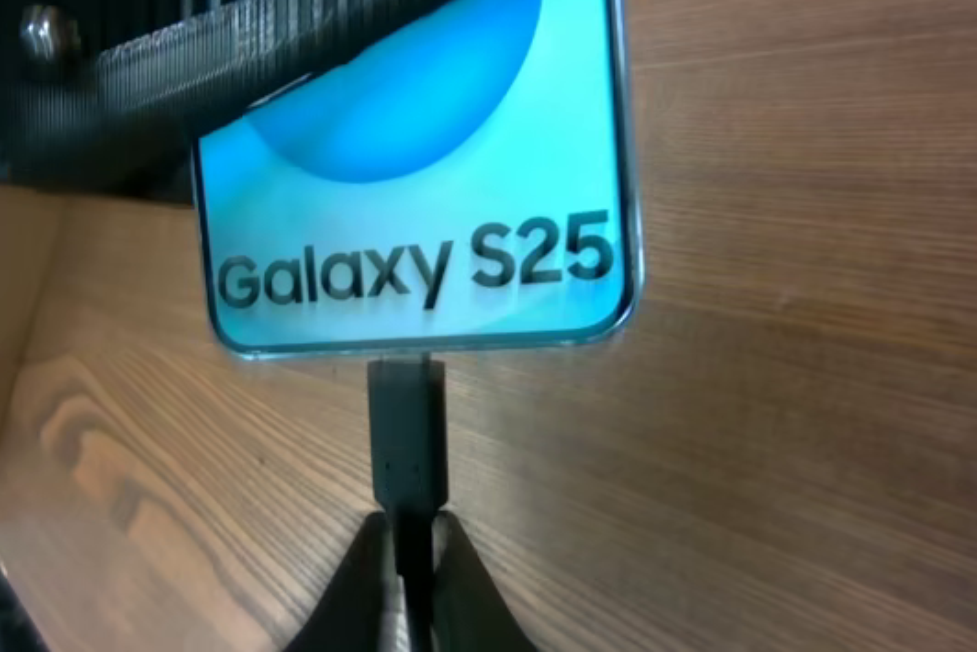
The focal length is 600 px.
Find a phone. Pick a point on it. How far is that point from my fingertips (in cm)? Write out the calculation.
Where the fingertips would meet: at (411, 538), depth ≈ 9.5 cm
Phone: at (415, 193), depth ≈ 8.6 cm
Forward = object depth − fingertip depth = 8.6 − 9.5 = -0.9 cm
Right of the fingertips ≈ 0.1 cm
Down from the fingertips ≈ -5.3 cm
Distance = √(forward² + right² + down²) = √((-0.9)² + 0.1² + (-5.3)²) = 5.4 cm
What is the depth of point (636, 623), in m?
0.230
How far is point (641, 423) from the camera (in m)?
0.244
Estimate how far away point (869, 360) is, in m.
0.201
